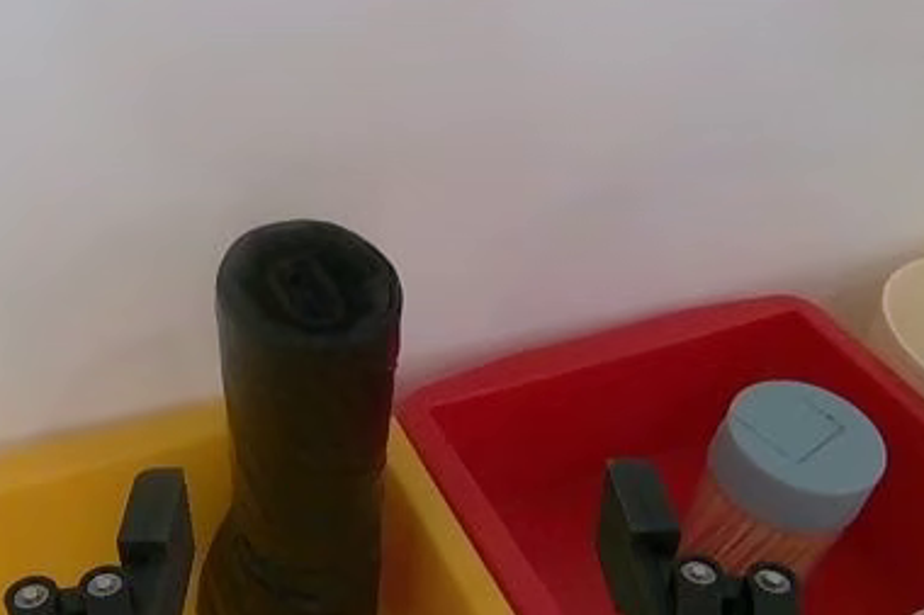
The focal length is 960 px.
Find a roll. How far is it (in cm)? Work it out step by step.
Pixel: (300, 455)
Edges: (230, 456), (386, 466)
Apparent size = √((386 − 230)² + (466 − 456)²) = 156 px
True size ≈ 4.0 cm
Depth = focal length × true size / apparent size = 960 × 4.0 / 156 = 24.6 cm
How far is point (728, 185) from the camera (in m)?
0.350
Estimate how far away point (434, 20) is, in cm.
26.3
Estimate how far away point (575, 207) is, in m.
0.329
